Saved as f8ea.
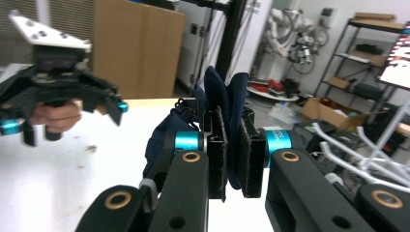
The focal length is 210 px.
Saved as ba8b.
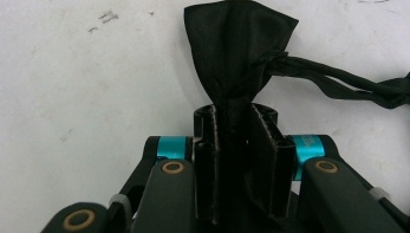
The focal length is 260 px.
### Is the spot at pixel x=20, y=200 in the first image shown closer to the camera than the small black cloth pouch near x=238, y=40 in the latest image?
No

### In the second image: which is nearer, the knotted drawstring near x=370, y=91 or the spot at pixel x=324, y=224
The spot at pixel x=324, y=224

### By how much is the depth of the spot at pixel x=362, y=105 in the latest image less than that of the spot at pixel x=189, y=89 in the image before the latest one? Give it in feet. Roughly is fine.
7 feet

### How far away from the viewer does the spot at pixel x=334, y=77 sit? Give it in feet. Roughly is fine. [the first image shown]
Around 9 feet

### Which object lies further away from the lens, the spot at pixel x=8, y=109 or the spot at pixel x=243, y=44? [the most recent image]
The spot at pixel x=8, y=109

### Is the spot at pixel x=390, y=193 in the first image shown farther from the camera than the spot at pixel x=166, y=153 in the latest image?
No

